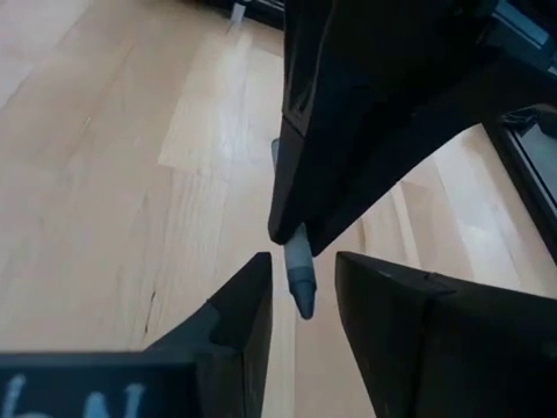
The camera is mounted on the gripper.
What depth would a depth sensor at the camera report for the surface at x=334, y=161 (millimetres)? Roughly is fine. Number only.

102

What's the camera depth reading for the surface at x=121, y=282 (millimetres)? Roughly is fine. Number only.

184

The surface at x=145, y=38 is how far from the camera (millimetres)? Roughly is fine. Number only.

315

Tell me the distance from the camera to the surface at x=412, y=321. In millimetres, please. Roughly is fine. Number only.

69

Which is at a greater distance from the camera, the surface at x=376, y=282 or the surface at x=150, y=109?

surface at x=150, y=109

